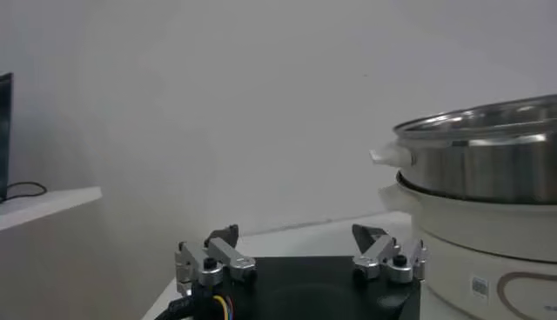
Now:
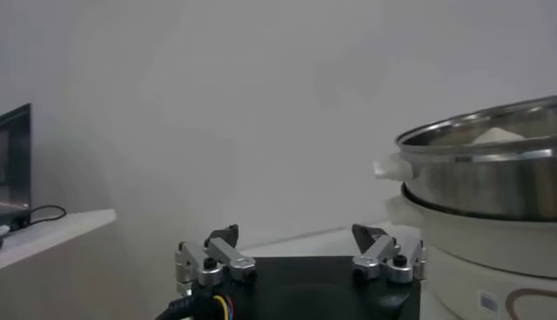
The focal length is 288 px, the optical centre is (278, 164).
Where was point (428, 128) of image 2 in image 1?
[426, 121]
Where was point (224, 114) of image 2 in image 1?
[218, 100]
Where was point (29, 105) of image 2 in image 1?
[10, 75]
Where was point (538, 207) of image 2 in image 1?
[534, 190]
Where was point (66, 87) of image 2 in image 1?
[53, 62]
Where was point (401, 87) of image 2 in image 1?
[397, 83]
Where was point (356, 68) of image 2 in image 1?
[353, 61]
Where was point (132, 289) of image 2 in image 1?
[112, 276]
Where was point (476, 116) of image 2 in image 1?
[471, 112]
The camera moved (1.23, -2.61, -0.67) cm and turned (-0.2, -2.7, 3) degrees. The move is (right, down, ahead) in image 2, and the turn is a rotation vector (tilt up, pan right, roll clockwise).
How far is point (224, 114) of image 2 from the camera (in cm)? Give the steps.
Match in image 1: (218, 100)
Lens distortion: small
Without the rotation = (218, 100) rotated by (0.2, 2.7, -3) degrees = (229, 102)
Disparity in y = 102 - 114 = -12 px
Pixels from centre = 102 - 164 = -62 px
Depth = (focal length × move down - pixels from centre × move ahead) / disparity = (288 × (-2.61) - (-62) × (-0.67)) / (-12) = (-751.68 - 41.54) / (-12) = -793.22 / (-12) = 66.1 cm
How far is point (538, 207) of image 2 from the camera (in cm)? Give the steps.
Match in image 1: (534, 190)
Lens distortion: small
Without the rotation = (534, 190) rotated by (0.2, 2.7, -3) degrees = (560, 176)
Disparity in y = 176 - 207 = -31 px
Pixels from centre = 176 - 164 = 12 px
Depth = (focal length × move down - pixels from centre × move ahead) / disparity = (288 × (-2.61) - 12 × (-0.67)) / (-31) = (-751.68 - (-8.04)) / (-31) = -743.64 / (-31) = 24.0 cm
